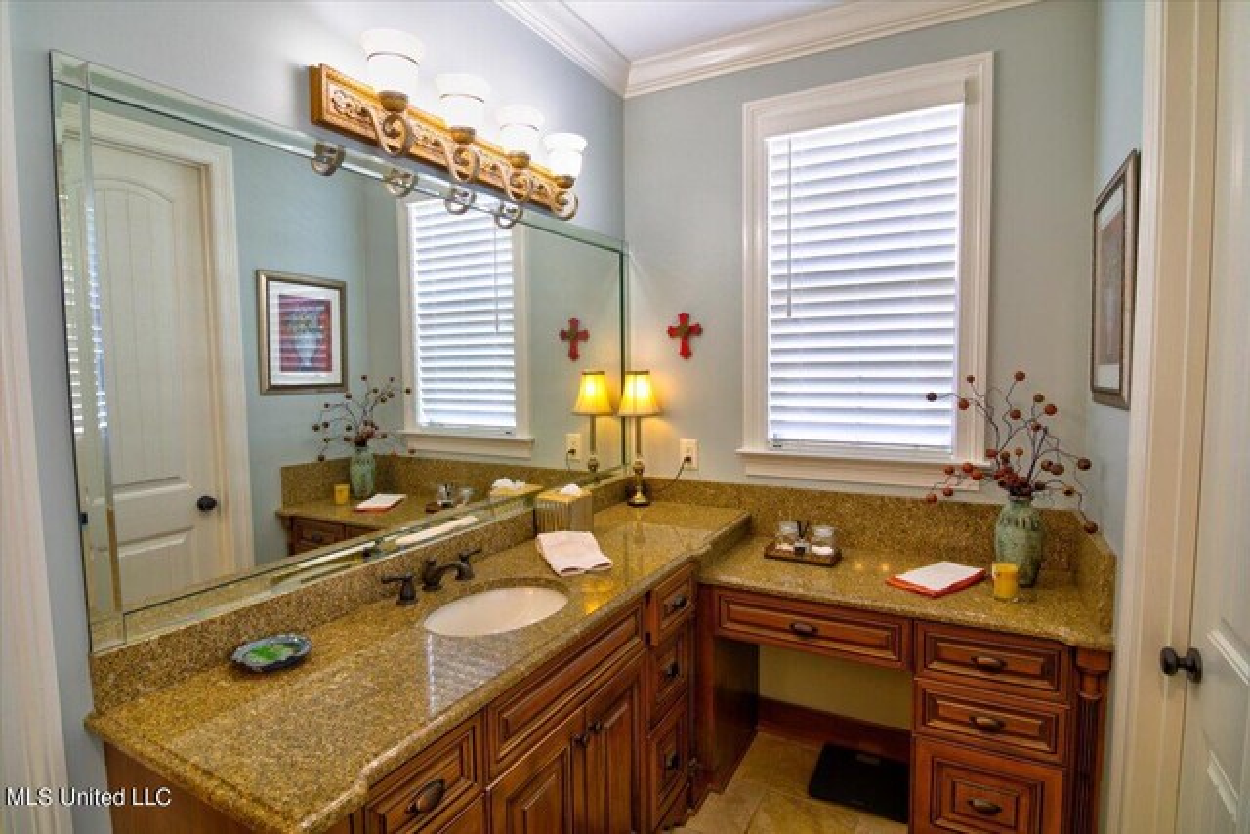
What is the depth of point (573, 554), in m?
1.951
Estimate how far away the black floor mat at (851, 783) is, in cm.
228.9
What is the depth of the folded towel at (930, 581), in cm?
200.0
